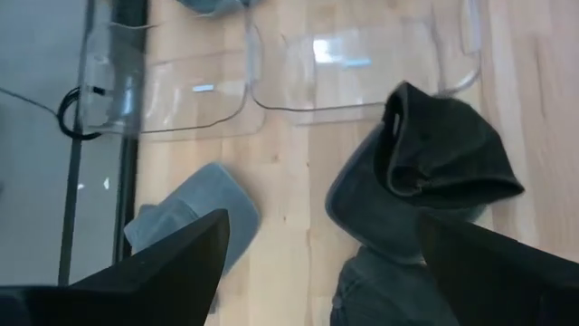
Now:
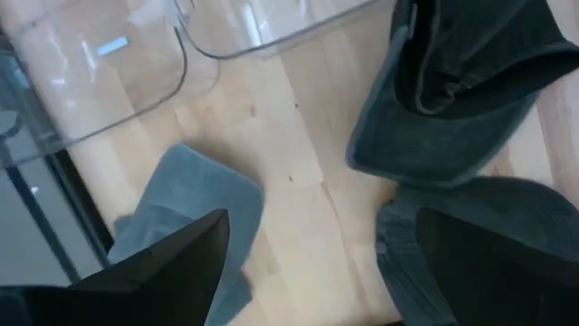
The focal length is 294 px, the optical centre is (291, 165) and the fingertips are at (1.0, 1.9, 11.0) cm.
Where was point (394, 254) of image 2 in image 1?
[347, 313]
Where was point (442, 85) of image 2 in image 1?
[415, 179]
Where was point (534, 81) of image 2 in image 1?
[485, 197]
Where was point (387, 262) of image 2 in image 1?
[338, 318]
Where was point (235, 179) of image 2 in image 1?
[244, 200]
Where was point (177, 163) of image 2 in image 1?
[208, 174]
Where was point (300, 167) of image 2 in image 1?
[295, 211]
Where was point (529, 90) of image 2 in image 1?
[480, 202]
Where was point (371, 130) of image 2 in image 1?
[350, 190]
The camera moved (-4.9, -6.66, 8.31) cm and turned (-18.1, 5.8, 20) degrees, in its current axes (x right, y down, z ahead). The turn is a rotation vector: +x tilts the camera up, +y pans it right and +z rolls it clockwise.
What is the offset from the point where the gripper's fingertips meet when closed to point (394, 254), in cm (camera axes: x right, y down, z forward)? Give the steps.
Match in image 1: (347, 313)
Lens distortion: small
Without the rotation = (347, 313) rotated by (18.1, -5.8, -20) degrees = (340, 190)
Shift in y = 190 - 254 = -64 px
Pixels from centre = 190 - 165 = 25 px
Depth = (focal length × move down - pixels from centre × move ahead) / shift = (294 × (-6.66) - 25 × 8.31) / (-64) = (-1958.04 - 207.75) / (-64) = -2165.79 / (-64) = 33.8 cm
Right of the camera = (x - centre x) × depth / focal length = (394 - 291) × 33.8 / 294 = 11.8 cm
Down from the camera = (y - centre y) × depth / focal length = (254 - 165) × 33.8 / 294 = 10.2 cm
From the fingertips = (right, down, depth) - fingertips = (11.8, 10.2, 33.8) - (1.0, 1.9, 11.0) = (10.8, 8.3, 22.8) cm
If I closed now, would that point be between the fingertips? no
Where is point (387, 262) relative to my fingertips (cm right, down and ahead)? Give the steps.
Match in image 1: (338, 318)
Lens distortion: small
Without the rotation = (338, 318) rotated by (18.1, -5.8, -20) degrees = (334, 197)
Shift in y = 197 - 262 = -65 px
Pixels from centre = 197 - 165 = 32 px
Depth = (focal length × move down - pixels from centre × move ahead) / shift = (294 × (-6.66) - 32 × 8.31) / (-65) = (-1958.04 - 265.92) / (-65) = -2223.96 / (-65) = 34.2 cm
Right of the camera = (x - centre x) × depth / focal length = (387 - 291) × 34.2 / 294 = 11.2 cm
Down from the camera = (y - centre y) × depth / focal length = (262 - 165) × 34.2 / 294 = 11.3 cm
From the fingertips = (right, down, depth) - fingertips = (11.2, 11.3, 34.2) - (1.0, 1.9, 11.0) = (10.2, 9.4, 23.2) cm
If I closed now, would that point be between the fingertips? no
